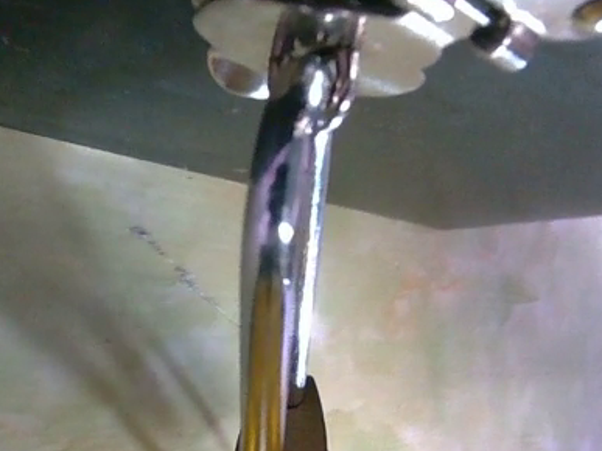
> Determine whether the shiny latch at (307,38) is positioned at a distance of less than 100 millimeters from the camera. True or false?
True
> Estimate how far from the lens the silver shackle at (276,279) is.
Depth: 66 millimeters.
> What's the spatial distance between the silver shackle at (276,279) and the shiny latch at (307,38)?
Somewhere around 25 millimeters.
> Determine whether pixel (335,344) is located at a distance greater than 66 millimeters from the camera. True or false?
True
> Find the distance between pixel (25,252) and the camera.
That's 90 millimeters.
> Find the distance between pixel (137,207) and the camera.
Depth: 105 millimeters.
